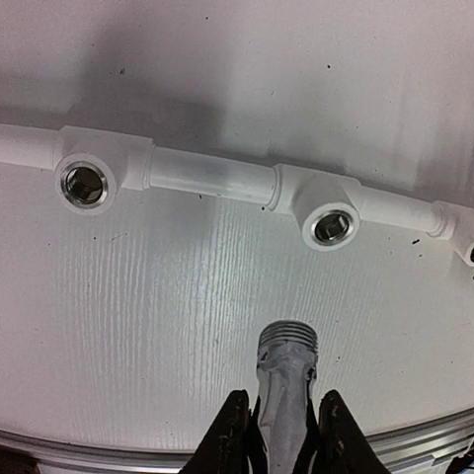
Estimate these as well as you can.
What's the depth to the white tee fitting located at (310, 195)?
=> approximately 21.7 cm
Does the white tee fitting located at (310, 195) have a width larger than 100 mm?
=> no
